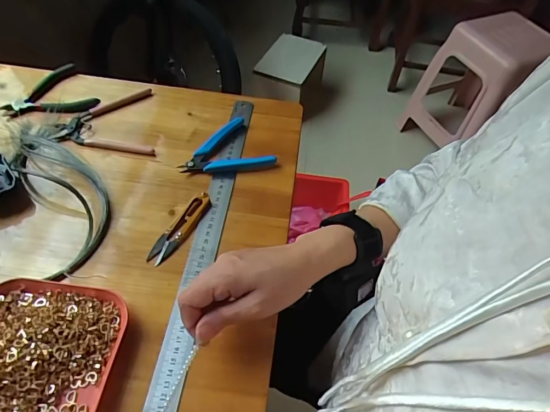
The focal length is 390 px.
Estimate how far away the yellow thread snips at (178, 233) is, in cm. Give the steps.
Edge pixels: (207, 193), (148, 261)
True size parallel to the image plane: about 10.3 cm
Size in pixels = sqrt((207 - 148)^2 + (261 - 193)^2) = 90 px
Depth = focal length * true size / size in pixels = 390 * 10.3 / 90 = 44.6 cm
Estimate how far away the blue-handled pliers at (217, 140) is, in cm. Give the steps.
Edge pixels: (177, 166), (274, 166)
True size parallel to the image plane: about 12.5 cm
Size in pixels = 274 - 177 = 97 px
Depth = focal length * true size / size in pixels = 390 * 12.5 / 97 = 50.3 cm
